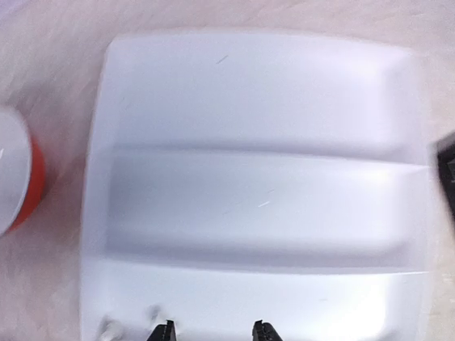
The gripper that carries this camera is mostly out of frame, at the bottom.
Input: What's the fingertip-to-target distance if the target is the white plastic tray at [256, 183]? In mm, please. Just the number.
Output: 145
